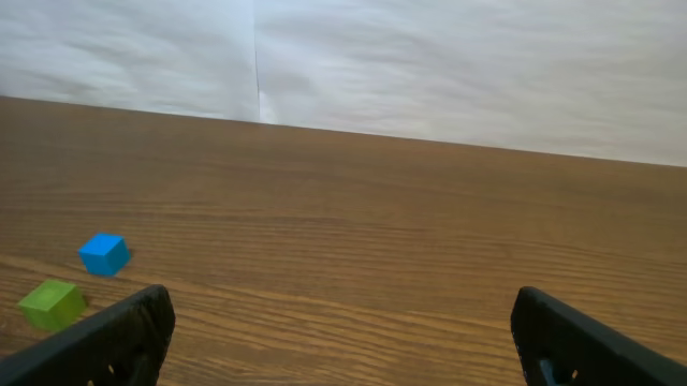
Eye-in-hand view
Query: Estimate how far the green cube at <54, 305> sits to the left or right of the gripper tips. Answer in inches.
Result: 8.5 in to the left.
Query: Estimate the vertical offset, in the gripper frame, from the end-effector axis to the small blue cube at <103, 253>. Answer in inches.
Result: It's 4.7 in down in the gripper's frame.
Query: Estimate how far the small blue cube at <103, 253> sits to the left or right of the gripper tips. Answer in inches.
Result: 8.6 in to the left.
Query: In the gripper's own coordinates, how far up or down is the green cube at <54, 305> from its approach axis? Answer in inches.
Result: It's 4.7 in down in the gripper's frame.
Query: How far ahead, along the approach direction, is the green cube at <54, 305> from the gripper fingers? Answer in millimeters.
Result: Looks like 113 mm.
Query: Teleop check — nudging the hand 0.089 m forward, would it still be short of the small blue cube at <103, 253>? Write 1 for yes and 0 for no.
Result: 1
